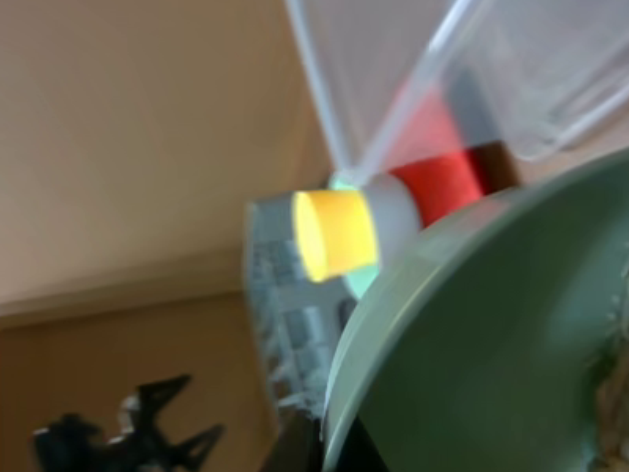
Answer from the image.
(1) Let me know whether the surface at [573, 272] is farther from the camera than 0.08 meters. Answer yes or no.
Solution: yes
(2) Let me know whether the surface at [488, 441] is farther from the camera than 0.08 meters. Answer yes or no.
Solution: yes
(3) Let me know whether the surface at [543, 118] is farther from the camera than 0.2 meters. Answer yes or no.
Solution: yes
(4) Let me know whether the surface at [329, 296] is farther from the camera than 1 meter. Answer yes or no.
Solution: no
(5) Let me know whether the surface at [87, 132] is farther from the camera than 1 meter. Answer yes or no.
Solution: no
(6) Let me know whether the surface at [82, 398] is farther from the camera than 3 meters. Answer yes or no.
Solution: no
